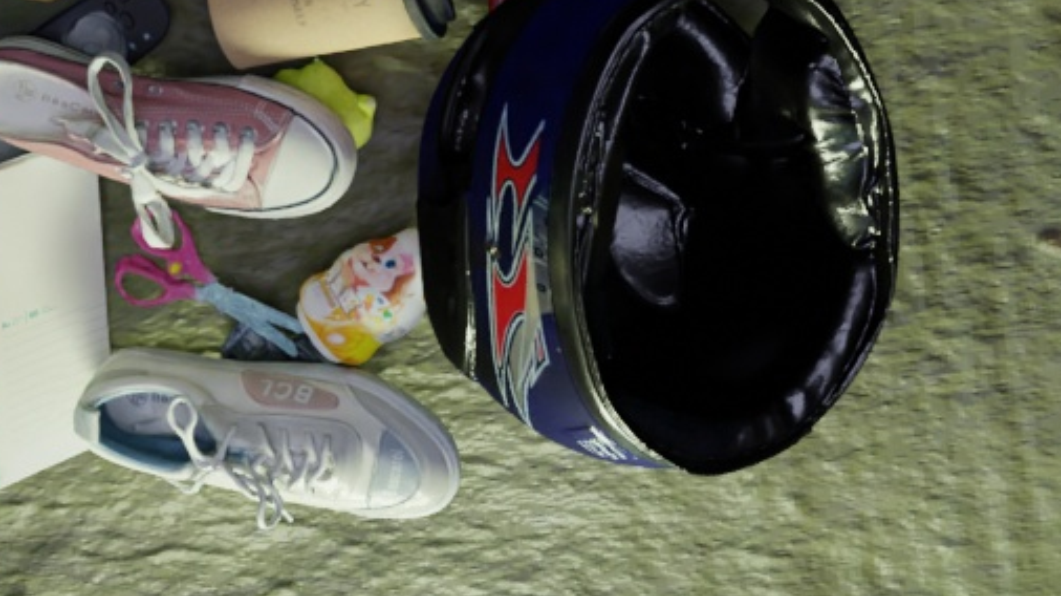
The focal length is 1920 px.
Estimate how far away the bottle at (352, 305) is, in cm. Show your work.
Edge pixels: (297, 318), (418, 236)
Real size ≈ 9.0 cm
Apparent size = √((418 - 297)² + (318 - 236)²) = 146 px
Distance from the camera = focal length × real size / apparent size = 1920 × 9.0 / 146 = 118.4 cm
